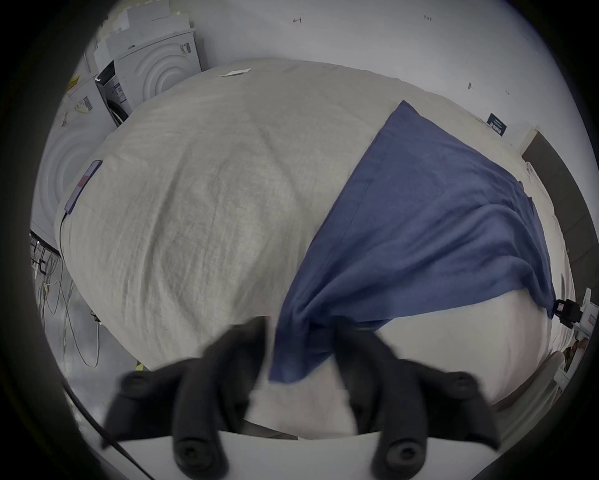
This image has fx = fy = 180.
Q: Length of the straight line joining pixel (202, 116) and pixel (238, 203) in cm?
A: Approx. 25.1 cm.
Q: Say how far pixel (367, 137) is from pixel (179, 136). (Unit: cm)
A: Approx. 30.9 cm.
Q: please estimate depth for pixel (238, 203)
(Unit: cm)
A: Approx. 16.3 cm.
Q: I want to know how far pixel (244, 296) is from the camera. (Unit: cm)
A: Approx. 12.8 cm.
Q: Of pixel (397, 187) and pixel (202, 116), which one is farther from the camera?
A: Pixel (202, 116).
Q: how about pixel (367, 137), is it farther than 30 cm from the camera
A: No.
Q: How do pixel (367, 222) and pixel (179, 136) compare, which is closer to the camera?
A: Pixel (367, 222).
